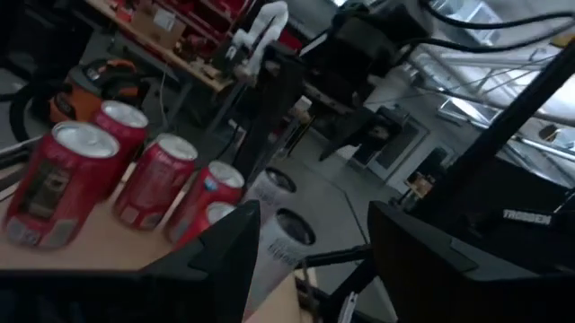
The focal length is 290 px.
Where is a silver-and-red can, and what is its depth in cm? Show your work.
Pixel: (164, 167)
Edges: (127, 223), (183, 139)
Span in pixels = sqrt((183 - 127)**2 + (223 - 139)**2) = 101 px
True span ~ 13.0 cm
Depth = focal length * true span / span in pixels = 290 * 13.0 / 101 = 37.3 cm
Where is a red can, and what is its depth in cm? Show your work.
Pixel: (218, 183)
Edges: (167, 238), (236, 169)
Span in pixels = sqrt((236 - 167)**2 + (238 - 169)**2) = 98 px
True span ~ 13.3 cm
Depth = focal length * true span / span in pixels = 290 * 13.3 / 98 = 39.4 cm
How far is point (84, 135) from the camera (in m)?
0.275
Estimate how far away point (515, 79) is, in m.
3.945
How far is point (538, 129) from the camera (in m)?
4.262
